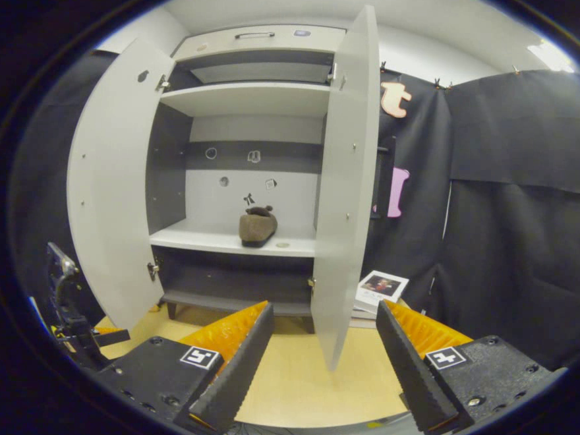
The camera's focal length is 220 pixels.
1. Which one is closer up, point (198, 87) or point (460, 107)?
point (198, 87)
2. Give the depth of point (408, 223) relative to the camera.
approximately 100.5 cm
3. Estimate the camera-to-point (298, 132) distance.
approximately 71.4 cm
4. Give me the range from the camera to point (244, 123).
approximately 70.5 cm
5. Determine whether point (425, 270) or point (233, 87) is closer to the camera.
point (233, 87)
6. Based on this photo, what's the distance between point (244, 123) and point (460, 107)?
approximately 120.1 cm
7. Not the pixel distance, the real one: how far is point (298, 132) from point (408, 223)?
approximately 78.6 cm
